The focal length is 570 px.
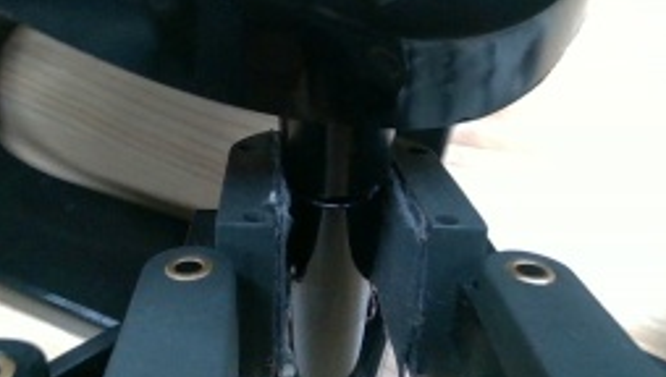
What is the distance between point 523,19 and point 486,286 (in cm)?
3.3

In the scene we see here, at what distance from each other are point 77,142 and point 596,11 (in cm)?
23.4

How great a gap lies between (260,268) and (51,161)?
0.144 metres

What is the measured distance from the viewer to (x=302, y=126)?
0.281ft

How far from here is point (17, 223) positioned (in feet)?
0.533

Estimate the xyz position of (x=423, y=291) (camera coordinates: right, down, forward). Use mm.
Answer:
(12, 14, 80)

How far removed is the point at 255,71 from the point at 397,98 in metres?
0.017

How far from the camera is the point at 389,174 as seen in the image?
0.305 feet

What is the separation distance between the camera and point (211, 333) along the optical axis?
62 millimetres

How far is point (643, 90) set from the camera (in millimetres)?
231

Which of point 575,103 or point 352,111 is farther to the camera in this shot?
point 575,103

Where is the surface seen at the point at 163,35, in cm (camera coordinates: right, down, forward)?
(-1.9, -1.7, 6.0)

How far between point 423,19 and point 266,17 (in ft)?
0.059

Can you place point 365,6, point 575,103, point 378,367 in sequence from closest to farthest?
point 365,6 → point 378,367 → point 575,103

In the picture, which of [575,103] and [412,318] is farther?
[575,103]

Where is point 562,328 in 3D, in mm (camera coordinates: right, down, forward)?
(25, 15, 66)

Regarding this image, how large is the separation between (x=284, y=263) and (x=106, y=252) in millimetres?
95

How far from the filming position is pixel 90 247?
0.159 metres

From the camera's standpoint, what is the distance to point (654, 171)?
20.0cm

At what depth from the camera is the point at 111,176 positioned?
0.186m

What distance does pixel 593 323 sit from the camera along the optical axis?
67 millimetres

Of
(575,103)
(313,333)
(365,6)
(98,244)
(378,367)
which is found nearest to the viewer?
(365,6)

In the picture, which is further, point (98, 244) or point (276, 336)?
point (98, 244)
